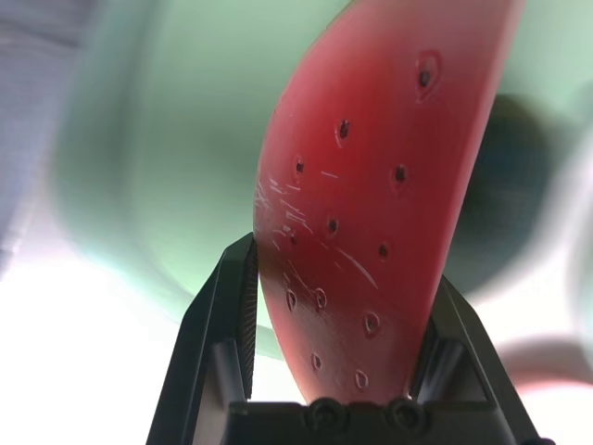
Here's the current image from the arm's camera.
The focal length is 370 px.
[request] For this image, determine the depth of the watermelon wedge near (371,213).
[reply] Roughly 8.0 cm.
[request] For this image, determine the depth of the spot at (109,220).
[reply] Roughly 15.8 cm.
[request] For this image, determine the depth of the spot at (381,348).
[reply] Roughly 8.8 cm.
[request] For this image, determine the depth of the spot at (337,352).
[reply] Roughly 10.0 cm.
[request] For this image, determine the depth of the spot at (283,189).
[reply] Roughly 10.7 cm.
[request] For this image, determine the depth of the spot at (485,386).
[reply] Roughly 7.1 cm.
